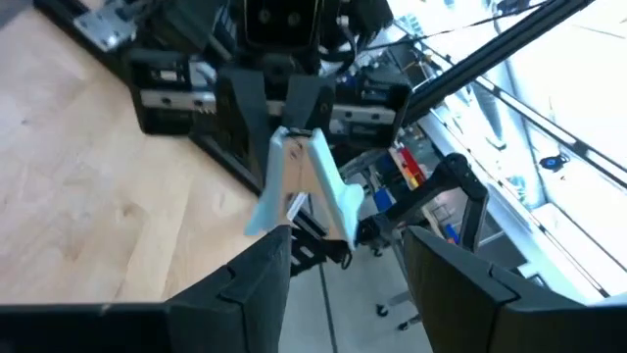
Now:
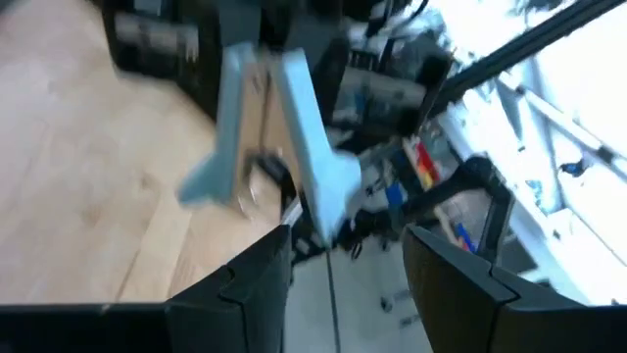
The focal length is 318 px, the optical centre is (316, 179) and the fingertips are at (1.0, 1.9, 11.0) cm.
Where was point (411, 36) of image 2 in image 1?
[374, 58]
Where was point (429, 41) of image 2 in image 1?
[393, 69]
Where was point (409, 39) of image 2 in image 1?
[376, 63]
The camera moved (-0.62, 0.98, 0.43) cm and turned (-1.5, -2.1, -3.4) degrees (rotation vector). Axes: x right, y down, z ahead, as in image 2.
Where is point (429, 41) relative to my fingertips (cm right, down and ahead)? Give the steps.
Same point in image 1: (393, 69)
Lens distortion: small
Corrected for the turn = (393, 69) rotated by (1.5, 2.1, 3.4) degrees = (413, 64)
Shift in y = 64 − 41 = 23 px
Pixels from centre = 64 − 179 = -115 px
Depth = (focal length × move down − pixels from centre × move ahead) ÷ shift = (318 × 0.98 − (-115) × 0.43) ÷ 23 = (311.64 − (-49.45)) ÷ 23 = 361.09 ÷ 23 = 15.7 cm
Right of the camera = (x − centre x) × depth ÷ focal length = (429 − 316) × 15.7 ÷ 318 = 5.6 cm
Down from the camera = (y − centre y) × depth ÷ focal length = (41 − 179) × 15.7 ÷ 318 = -6.8 cm
Offset = (right, down, depth) − fingertips = (5.6, -6.8, 15.7) − (1.0, 1.9, 11.0) = (4.6, -8.7, 4.7) cm
Would closing now pinch that exact spot? no
